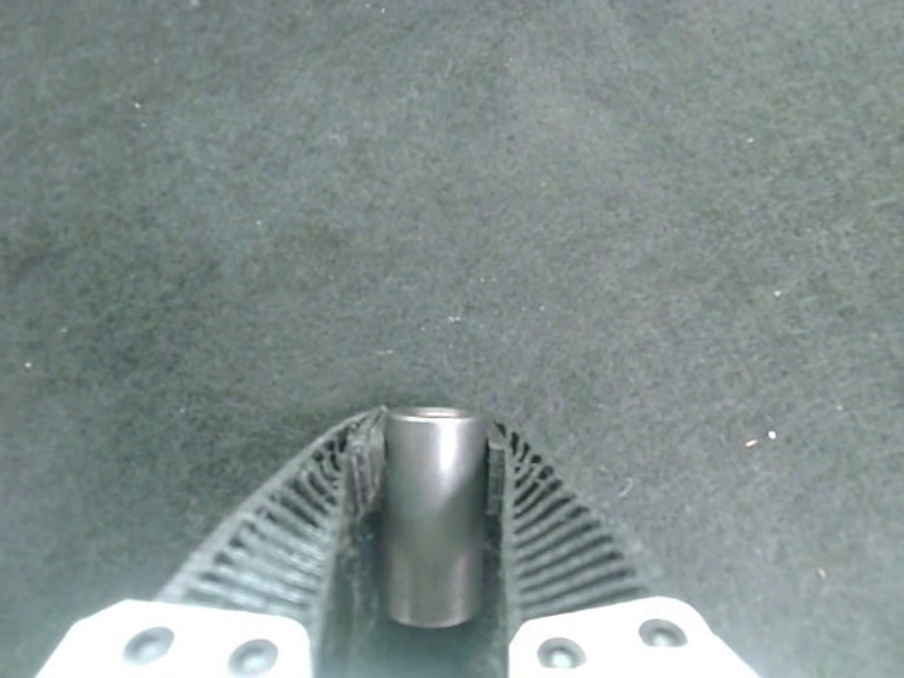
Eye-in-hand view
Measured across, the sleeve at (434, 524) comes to 0.017 m.
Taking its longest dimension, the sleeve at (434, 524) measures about 0.036 m.
